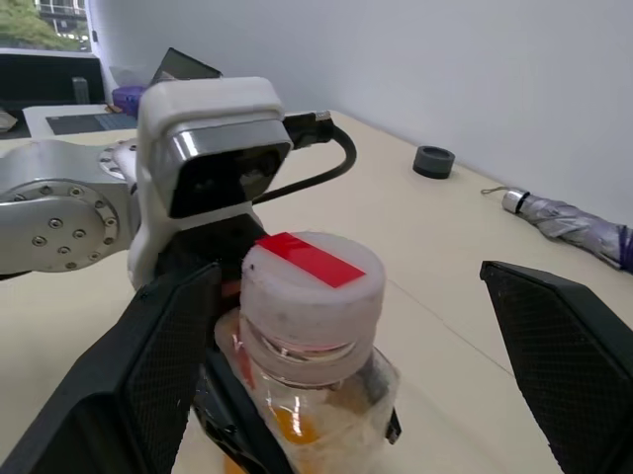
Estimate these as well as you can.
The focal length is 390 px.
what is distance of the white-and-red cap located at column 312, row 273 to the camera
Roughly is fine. It's roughly 11 centimetres from the lens.
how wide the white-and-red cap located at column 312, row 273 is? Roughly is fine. The white-and-red cap located at column 312, row 273: about 4 centimetres.
